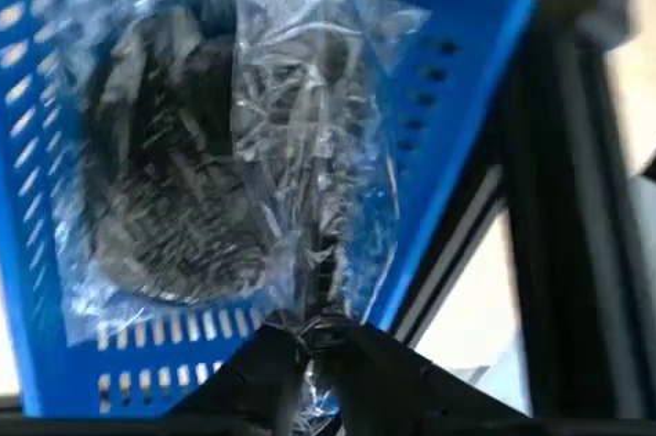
Lining my fingers up with the blue tray at (4,206) takes a sideways move of 0.063 m to the left.
The distance from the camera to the blue tray at (4,206) is 0.089 m.
